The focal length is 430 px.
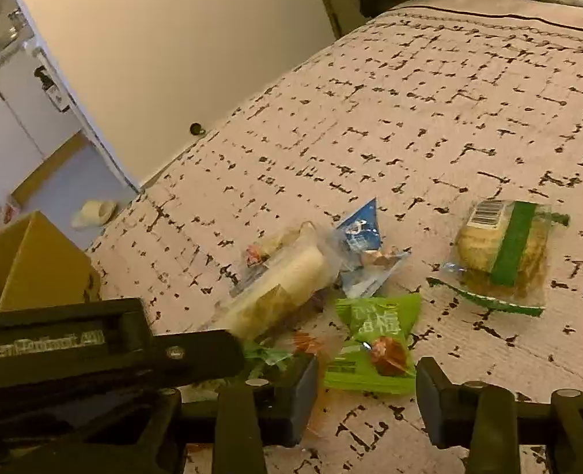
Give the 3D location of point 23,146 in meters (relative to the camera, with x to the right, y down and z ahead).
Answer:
(-1.515, -0.507, 2.022)

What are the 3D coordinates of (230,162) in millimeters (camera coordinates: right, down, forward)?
(-58, -70, 401)

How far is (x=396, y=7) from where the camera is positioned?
0.519 m

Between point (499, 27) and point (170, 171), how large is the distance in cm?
37.3

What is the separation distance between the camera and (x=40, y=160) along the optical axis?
6.923 feet

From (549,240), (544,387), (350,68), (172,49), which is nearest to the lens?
(544,387)

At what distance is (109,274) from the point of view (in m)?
0.374

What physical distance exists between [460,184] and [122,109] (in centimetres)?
119.8

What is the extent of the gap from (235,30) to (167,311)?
124.4cm

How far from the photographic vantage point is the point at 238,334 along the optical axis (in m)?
0.224

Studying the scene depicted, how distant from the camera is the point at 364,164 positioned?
0.313 m

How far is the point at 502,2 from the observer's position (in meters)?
0.411

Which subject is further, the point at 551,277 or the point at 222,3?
the point at 222,3

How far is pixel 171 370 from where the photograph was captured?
0.382 ft

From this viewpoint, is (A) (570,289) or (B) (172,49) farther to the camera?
(B) (172,49)

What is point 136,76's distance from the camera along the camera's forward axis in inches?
47.01

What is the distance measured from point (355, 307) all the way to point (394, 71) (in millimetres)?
272
